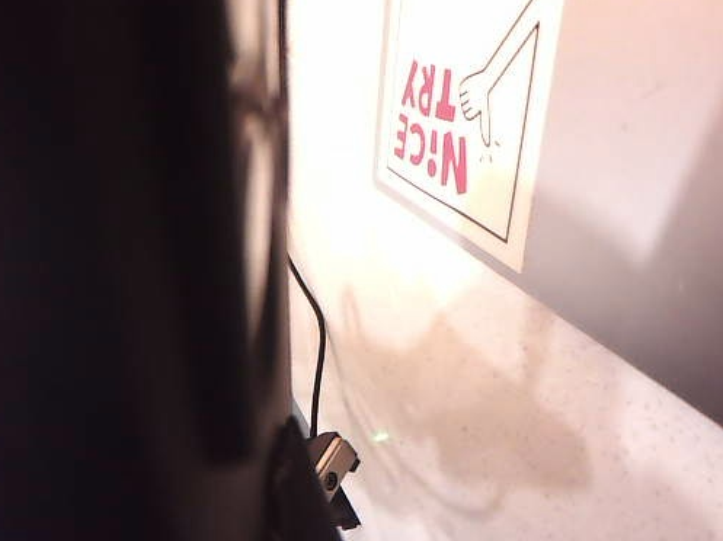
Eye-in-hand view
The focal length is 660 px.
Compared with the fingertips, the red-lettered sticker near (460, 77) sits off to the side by 50 mm right.
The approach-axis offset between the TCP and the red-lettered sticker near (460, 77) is 125 mm.
